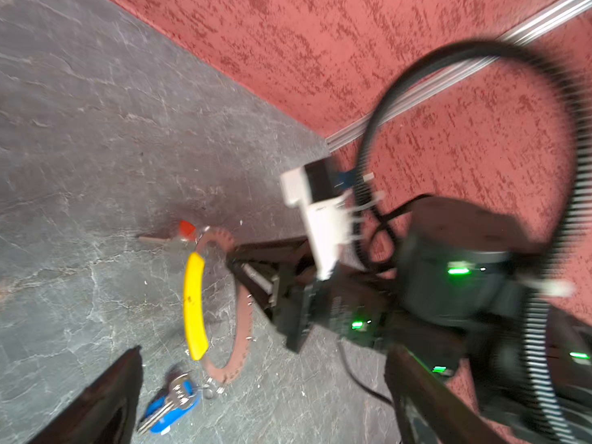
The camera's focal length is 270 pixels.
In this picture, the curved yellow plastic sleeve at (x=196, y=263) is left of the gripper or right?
left

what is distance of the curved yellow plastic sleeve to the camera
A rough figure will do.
~24 centimetres

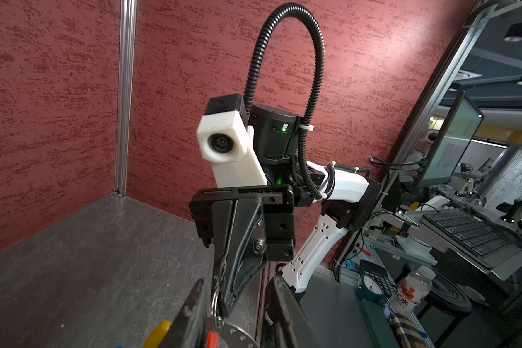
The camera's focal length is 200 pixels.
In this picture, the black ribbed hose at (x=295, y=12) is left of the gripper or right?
right

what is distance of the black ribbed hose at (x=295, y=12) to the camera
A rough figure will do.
~15 centimetres

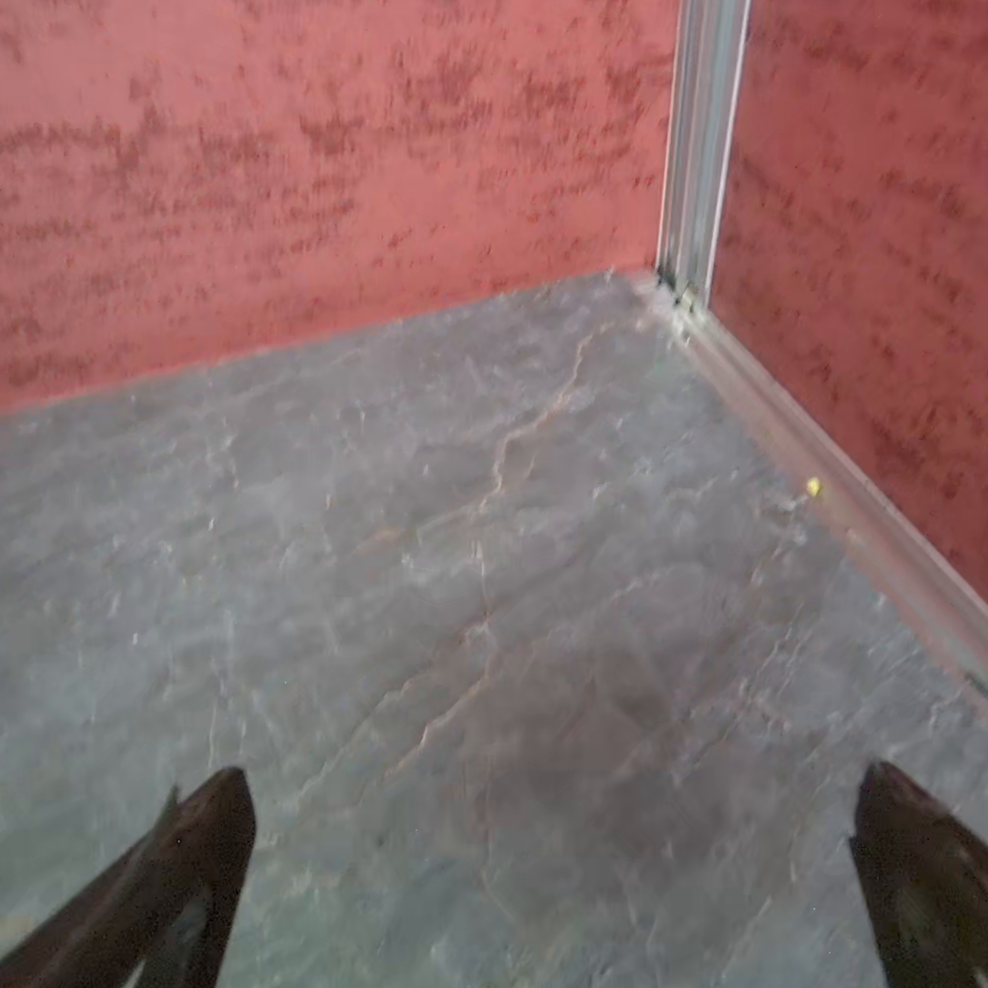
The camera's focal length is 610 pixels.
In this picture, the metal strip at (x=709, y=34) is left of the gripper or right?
right

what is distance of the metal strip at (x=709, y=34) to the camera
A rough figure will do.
~39 centimetres

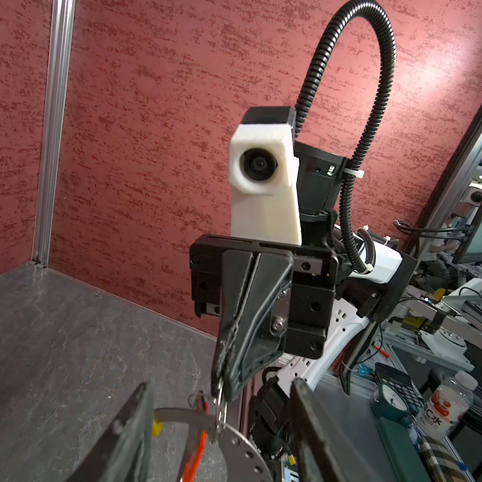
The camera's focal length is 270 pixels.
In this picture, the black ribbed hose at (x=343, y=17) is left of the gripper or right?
right

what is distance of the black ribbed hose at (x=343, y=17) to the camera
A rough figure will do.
~15 centimetres

